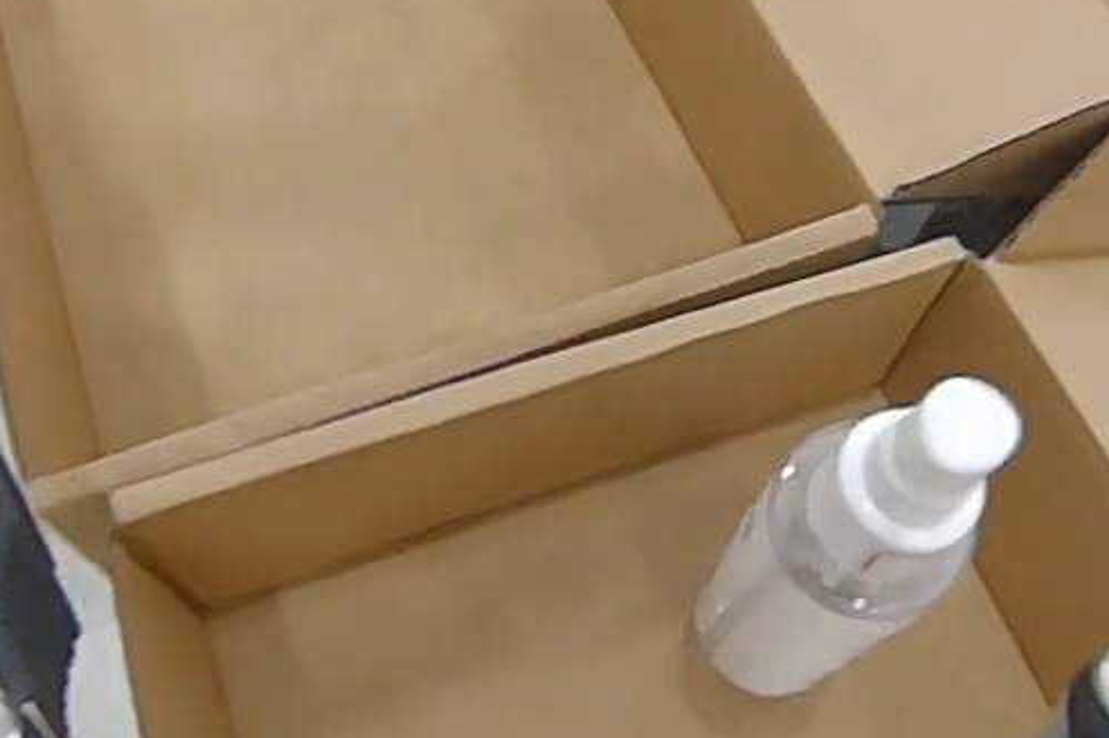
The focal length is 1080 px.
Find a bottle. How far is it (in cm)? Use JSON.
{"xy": [858, 538], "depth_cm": 18.7}
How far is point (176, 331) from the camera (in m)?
0.317
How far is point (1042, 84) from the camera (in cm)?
35.2
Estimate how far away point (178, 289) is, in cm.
32.3
